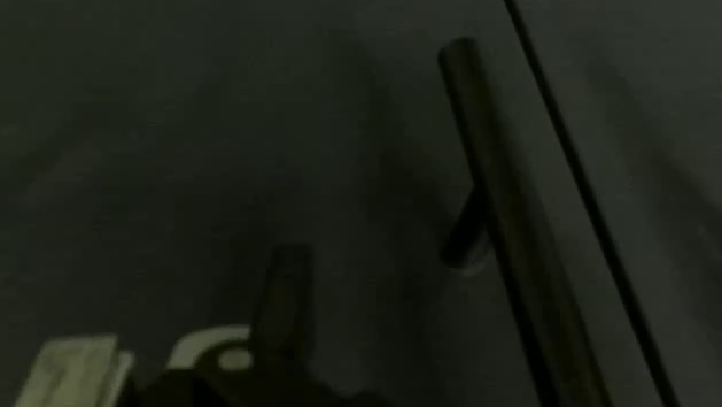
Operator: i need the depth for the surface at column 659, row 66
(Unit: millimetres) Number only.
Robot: 278
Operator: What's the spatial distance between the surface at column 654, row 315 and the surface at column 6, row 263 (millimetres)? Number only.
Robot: 150
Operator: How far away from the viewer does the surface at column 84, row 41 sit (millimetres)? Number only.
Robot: 232
